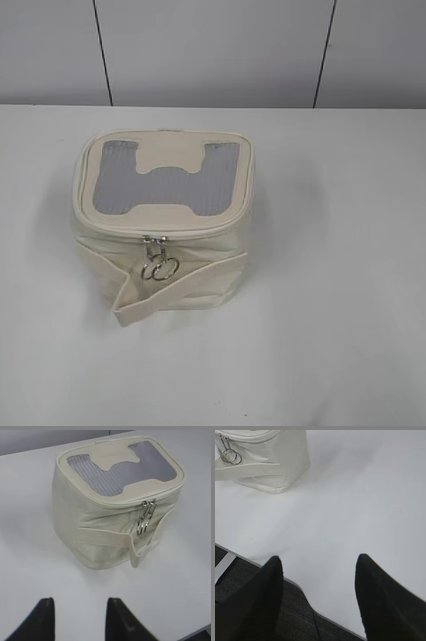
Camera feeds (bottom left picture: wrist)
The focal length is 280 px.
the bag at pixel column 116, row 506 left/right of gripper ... Right
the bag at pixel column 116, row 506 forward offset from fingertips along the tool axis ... 25.6 cm
